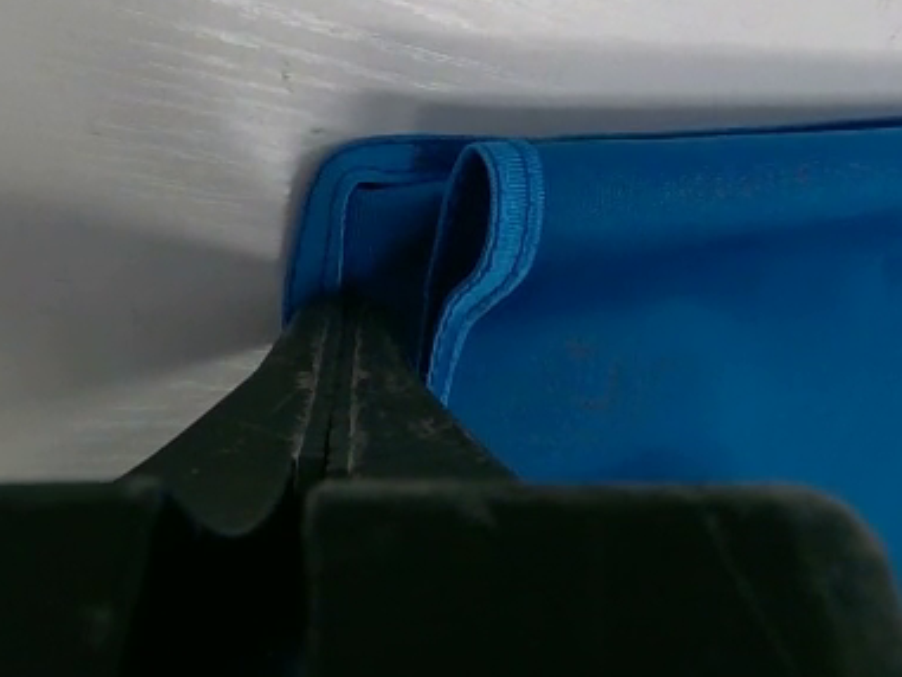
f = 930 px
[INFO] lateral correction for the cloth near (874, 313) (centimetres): 11.7 right
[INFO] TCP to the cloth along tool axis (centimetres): 3.1
